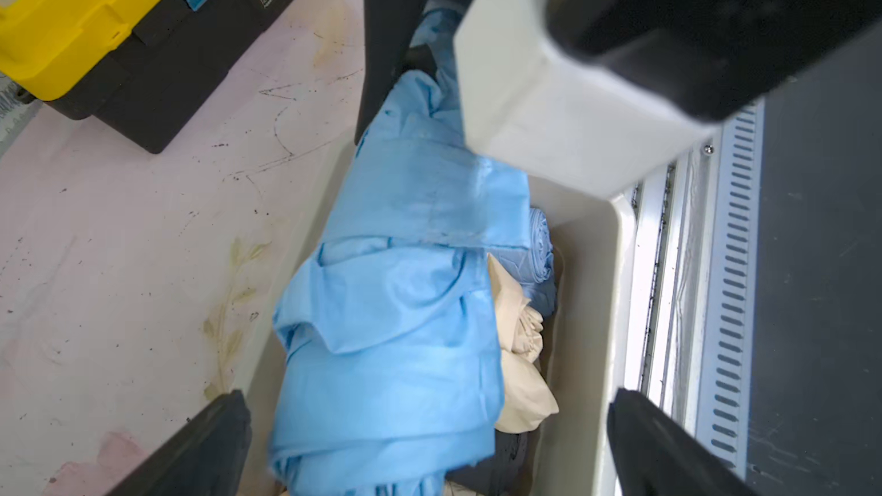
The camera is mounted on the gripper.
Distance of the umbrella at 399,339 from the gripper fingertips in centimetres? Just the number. 2
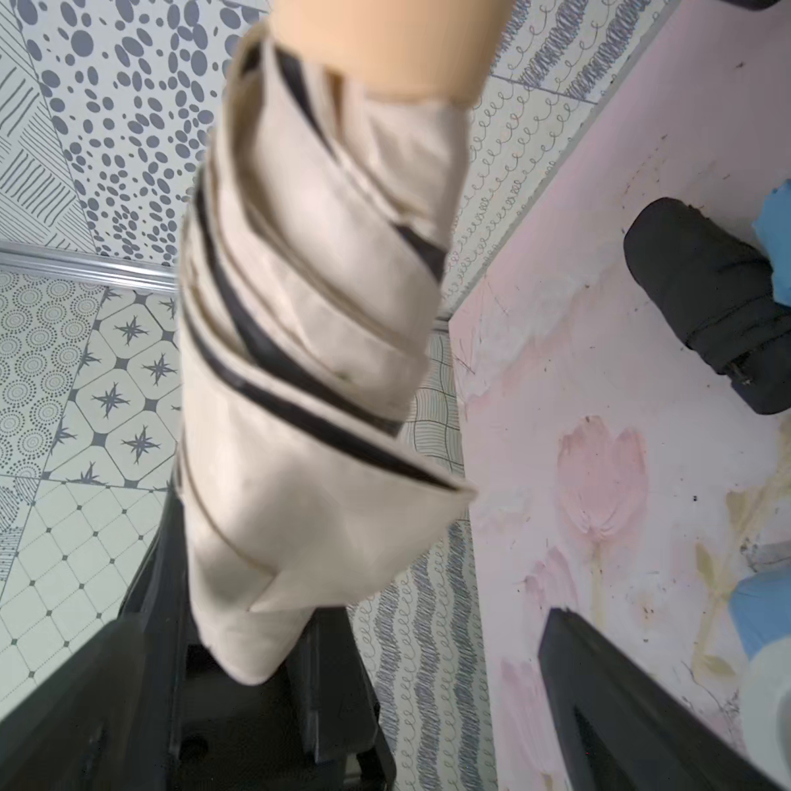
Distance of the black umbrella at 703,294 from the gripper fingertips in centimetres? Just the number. 32
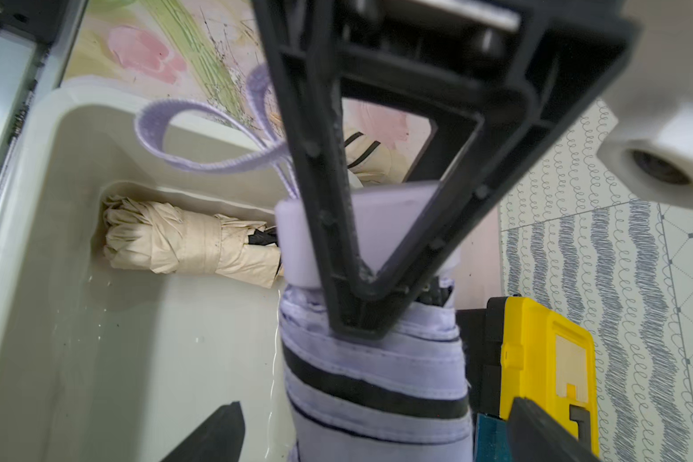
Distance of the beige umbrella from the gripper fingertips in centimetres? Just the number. 24
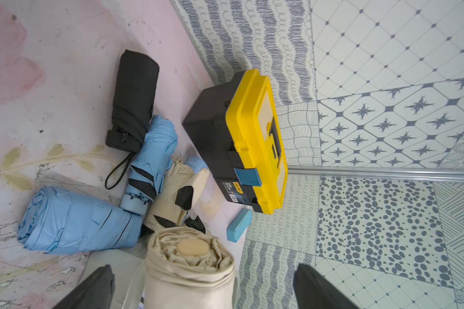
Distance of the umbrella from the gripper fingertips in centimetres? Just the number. 3
